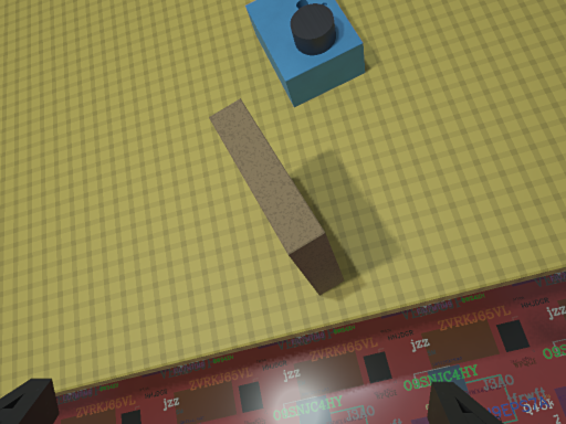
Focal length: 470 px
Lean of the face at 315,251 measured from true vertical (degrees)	0 deg
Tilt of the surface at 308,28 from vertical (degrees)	90 deg
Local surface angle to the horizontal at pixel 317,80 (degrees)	90 deg
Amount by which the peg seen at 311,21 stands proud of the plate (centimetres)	2.4 centimetres
